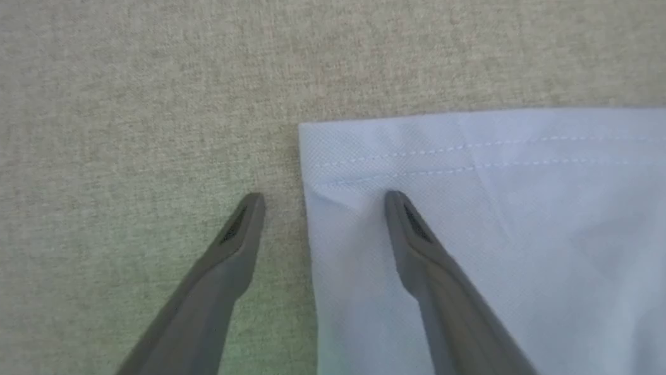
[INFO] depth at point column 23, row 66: 9.3 centimeters
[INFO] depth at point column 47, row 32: 9.4 centimeters
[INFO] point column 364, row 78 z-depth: 9.3 centimeters
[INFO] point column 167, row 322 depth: 6.0 centimeters
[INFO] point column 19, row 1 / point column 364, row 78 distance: 12.5 centimeters
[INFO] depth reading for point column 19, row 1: 9.5 centimeters
